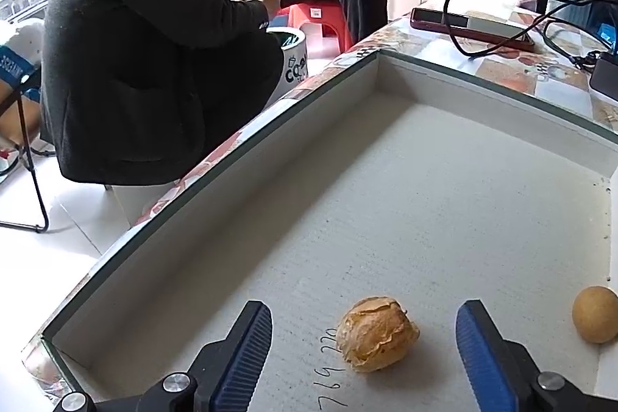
Operator: Seen from the wrist camera, is moving the wrinkled tan fruit seen at (376, 333) toward the shallow white tray seen at (500, 103) a move to the right or to the left?
Robot: Right
Operator: How does the smooth round tan fruit seen at (598, 313) compare with the shallow white tray seen at (500, 103) in distance from the camera? Answer farther or closer.
Robot: Closer
Operator: When the smooth round tan fruit seen at (598, 313) is moved to the wrinkled tan fruit seen at (376, 333), does it go right or left in the photo?
Robot: Left
